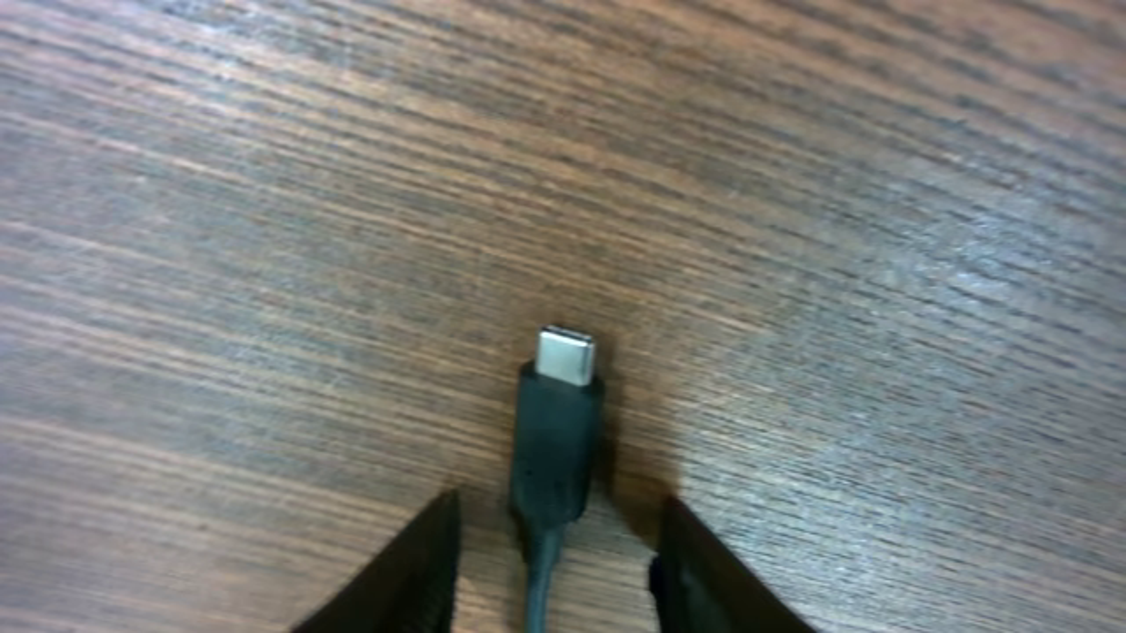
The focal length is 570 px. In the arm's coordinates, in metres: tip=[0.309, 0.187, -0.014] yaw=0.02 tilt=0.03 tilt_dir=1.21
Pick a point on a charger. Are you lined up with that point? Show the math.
Charger: pixel (558, 447)
Where the gripper would land: (556, 524)
Error right in the image ≈ -0.001 m
Error up in the image ≈ 0.019 m
Image right, in the arm's axes = (cos(yaw), sin(yaw)) = (cos(0.02), sin(0.02)) = (1.000, 0.020)
Image up, in the arm's axes = (-sin(yaw), cos(yaw)) = (-0.020, 1.000)
Move = error right · image right + error up · image up = -0.001 · (1.000, 0.020) + 0.019 · (-0.020, 1.000) = (-0.001, 0.019) m
New position = tip + move = (0.309, 0.187) + (-0.001, 0.019) = (0.308, 0.206) m
Length of the move = √((-0.001)² + 0.019²) = 0.019 m
Lined up (within 0.02 m)? 0.019 < 0.02, so yes
